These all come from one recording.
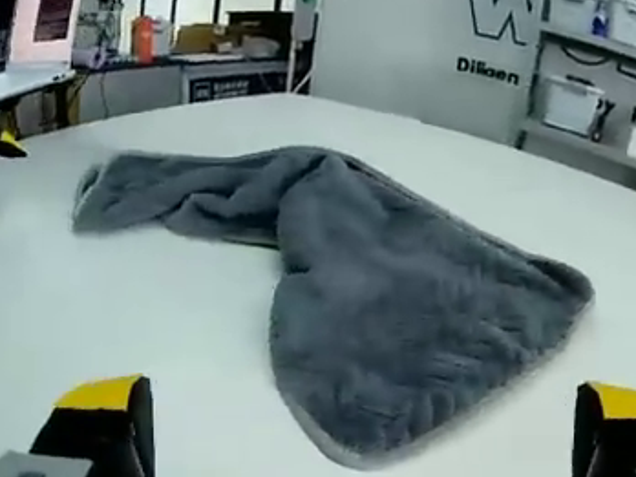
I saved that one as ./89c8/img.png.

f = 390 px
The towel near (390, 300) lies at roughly 0.313 m from the camera.
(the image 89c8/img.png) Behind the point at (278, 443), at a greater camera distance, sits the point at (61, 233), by 0.170 m.
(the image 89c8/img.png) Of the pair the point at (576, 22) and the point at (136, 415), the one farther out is the point at (576, 22).
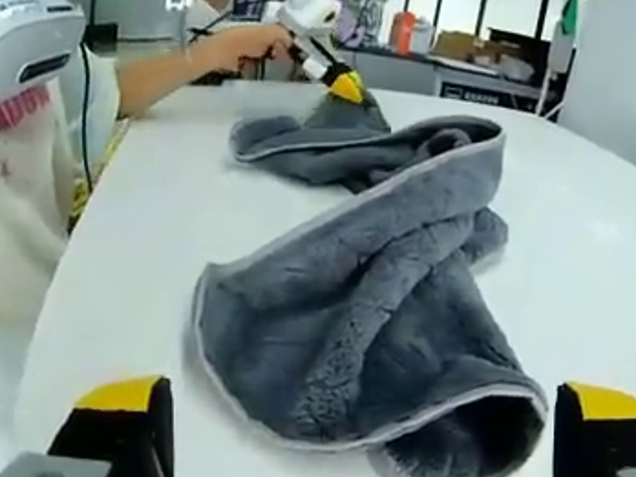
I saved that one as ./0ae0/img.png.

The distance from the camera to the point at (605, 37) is 1.878 m.
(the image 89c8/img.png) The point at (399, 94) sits 2.526 m from the camera.
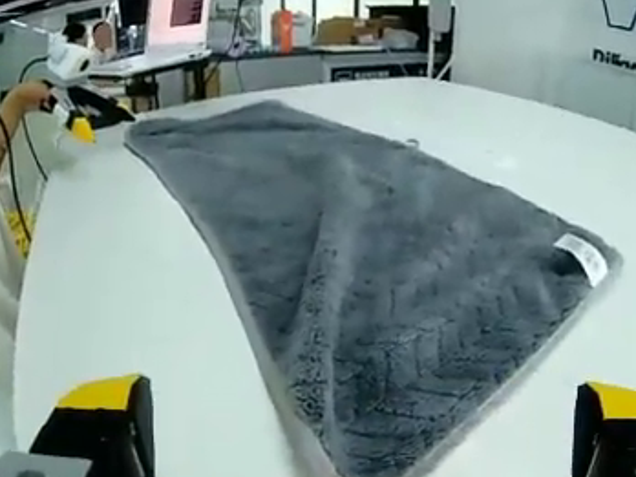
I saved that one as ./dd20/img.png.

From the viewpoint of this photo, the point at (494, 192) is 0.377 m away.
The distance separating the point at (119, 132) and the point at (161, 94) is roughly 2.707 m.
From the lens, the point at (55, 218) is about 0.386 m away.
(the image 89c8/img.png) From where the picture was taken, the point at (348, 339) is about 0.272 m away.
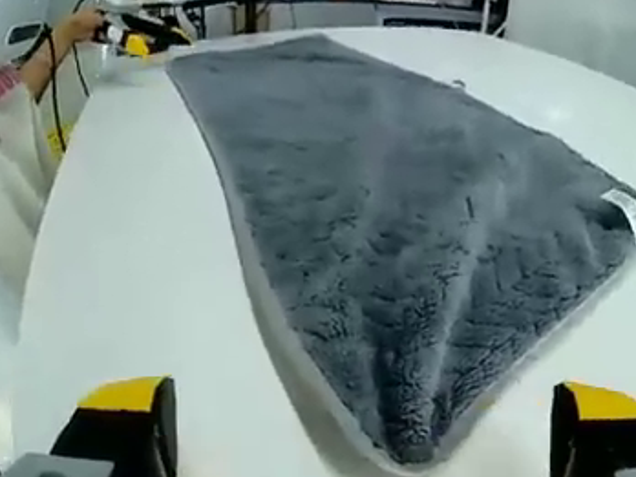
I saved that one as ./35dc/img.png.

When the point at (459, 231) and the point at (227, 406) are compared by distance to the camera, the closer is the point at (227, 406).
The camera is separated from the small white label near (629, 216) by 0.209 m.
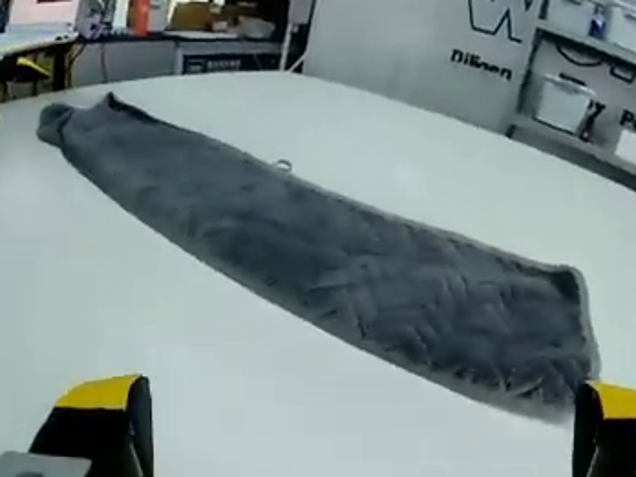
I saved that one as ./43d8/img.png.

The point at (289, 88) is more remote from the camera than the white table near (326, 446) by 0.827 m.
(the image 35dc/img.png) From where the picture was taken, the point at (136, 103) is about 0.450 m away.
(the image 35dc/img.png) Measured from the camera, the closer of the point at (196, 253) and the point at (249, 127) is the point at (196, 253).
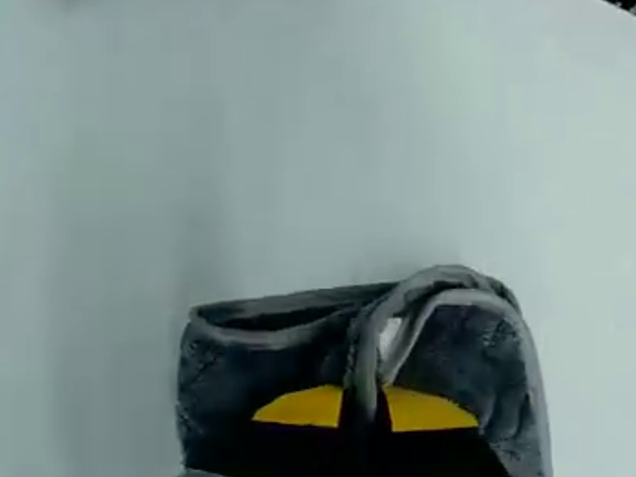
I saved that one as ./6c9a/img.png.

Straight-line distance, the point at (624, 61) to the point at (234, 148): 0.459 m.
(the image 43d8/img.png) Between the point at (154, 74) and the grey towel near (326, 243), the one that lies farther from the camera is the point at (154, 74).
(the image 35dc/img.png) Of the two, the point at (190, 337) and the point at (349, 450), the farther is the point at (190, 337).
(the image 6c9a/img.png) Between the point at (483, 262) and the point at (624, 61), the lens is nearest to the point at (483, 262).
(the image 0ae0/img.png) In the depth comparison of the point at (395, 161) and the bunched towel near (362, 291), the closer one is the bunched towel near (362, 291).
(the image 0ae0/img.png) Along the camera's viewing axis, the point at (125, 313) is 0.227 m out.
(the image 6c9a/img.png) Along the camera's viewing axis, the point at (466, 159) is 0.230 m out.
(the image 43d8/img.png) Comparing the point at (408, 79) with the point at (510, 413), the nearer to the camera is the point at (510, 413).
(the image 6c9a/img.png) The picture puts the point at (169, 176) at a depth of 0.201 m.
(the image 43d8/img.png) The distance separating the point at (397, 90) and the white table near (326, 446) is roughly 2.653 m.
